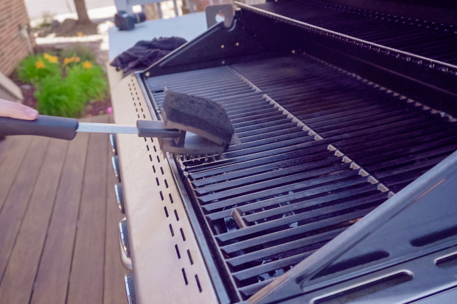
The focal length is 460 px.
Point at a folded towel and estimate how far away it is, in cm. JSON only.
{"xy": [146, 53], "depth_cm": 148.2}
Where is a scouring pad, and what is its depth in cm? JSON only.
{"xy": [197, 116], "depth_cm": 88.2}
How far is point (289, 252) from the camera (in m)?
0.80
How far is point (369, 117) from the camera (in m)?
1.05
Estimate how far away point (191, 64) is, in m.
1.36
